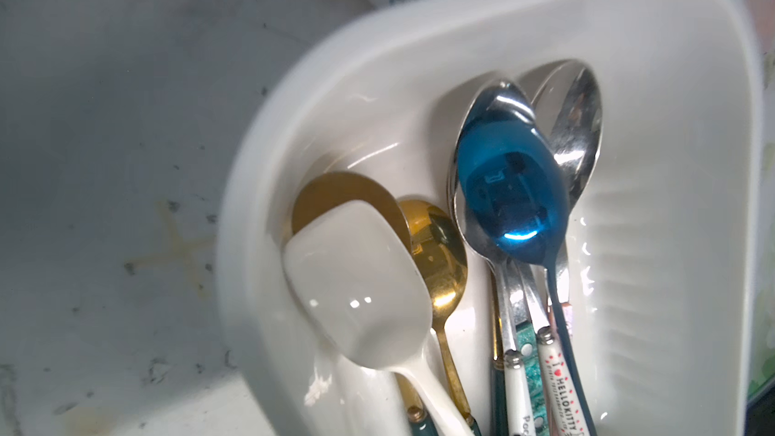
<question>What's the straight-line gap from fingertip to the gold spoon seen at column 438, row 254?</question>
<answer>59 millimeters</answer>
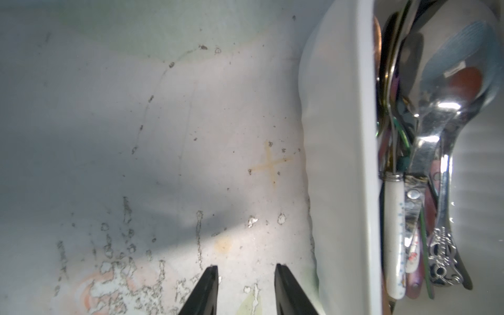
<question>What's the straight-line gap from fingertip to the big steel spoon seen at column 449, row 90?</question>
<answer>145 millimeters</answer>
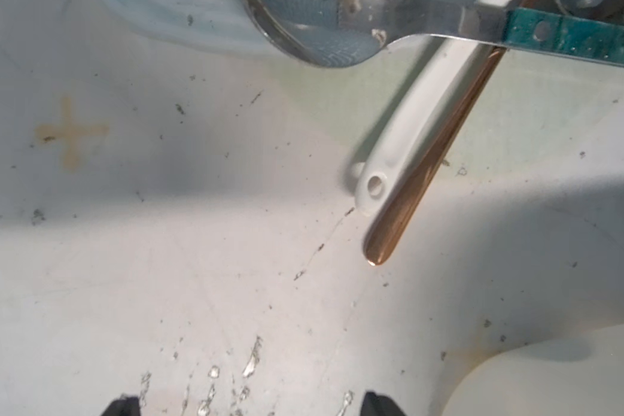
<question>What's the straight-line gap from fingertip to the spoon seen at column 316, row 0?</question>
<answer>109 millimeters</answer>
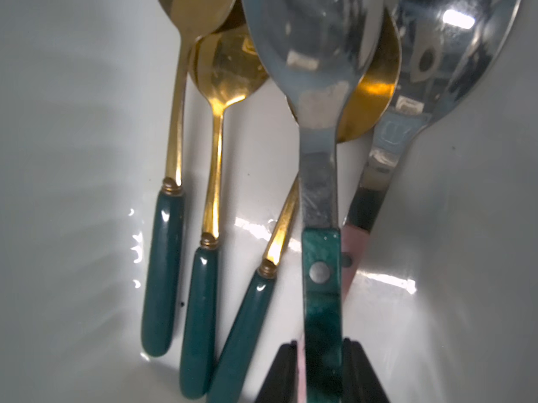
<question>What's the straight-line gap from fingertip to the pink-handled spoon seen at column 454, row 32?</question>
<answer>108 millimeters</answer>
